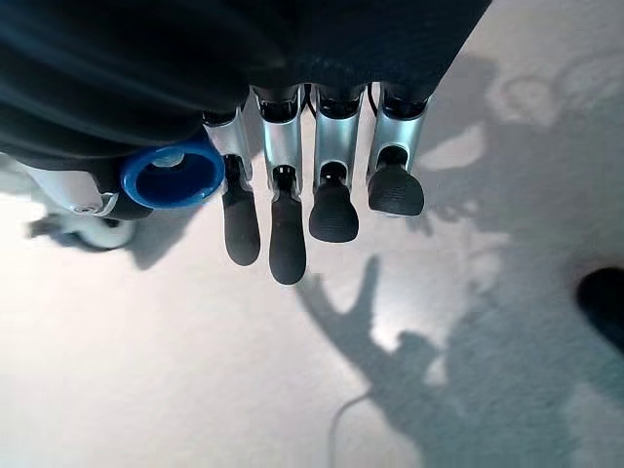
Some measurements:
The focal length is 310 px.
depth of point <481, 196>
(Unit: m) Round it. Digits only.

0.38

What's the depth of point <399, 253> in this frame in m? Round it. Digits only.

0.40

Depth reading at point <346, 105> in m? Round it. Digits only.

0.11

